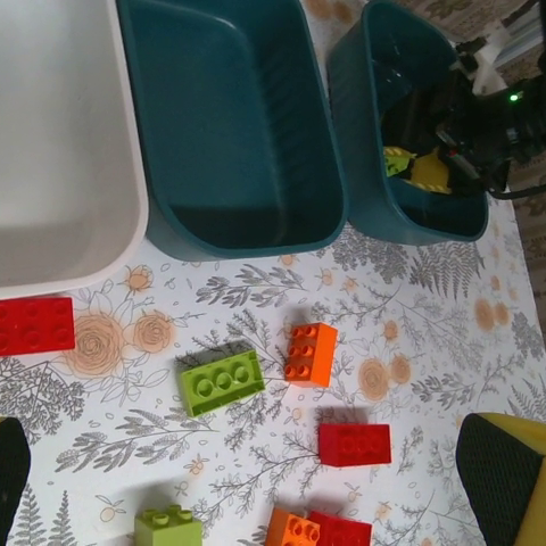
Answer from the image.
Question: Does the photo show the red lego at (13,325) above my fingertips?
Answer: Yes.

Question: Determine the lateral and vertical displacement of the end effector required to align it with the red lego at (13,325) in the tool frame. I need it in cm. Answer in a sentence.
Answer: To line the gripper up with the red lego at (13,325) in its own frame, it should move 12.5 cm to the left and 6.2 cm down.

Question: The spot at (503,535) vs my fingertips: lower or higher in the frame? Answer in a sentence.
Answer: The spot at (503,535) is lower in the frame.

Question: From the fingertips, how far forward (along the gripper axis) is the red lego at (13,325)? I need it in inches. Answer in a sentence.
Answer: Only counting the approach direction, the red lego at (13,325) is forward of the fingertip plane by 5.5 in.

